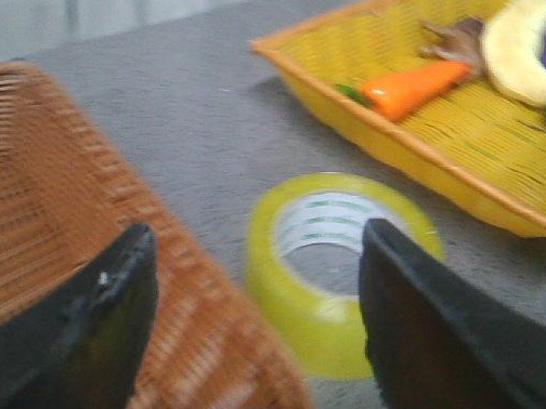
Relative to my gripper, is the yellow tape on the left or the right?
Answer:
right
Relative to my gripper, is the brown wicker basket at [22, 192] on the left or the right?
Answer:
left
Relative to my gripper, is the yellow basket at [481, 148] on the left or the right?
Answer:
right
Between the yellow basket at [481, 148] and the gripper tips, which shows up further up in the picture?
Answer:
the yellow basket at [481, 148]
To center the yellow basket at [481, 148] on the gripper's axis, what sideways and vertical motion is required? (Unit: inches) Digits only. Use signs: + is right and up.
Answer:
7.6, -3.9
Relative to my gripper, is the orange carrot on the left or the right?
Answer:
right
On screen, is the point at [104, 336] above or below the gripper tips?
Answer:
below
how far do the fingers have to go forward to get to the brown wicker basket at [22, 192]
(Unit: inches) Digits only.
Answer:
9.2
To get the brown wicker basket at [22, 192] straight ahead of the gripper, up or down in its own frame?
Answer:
down
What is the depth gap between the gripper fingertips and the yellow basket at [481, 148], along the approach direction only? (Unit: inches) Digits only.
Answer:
12.5
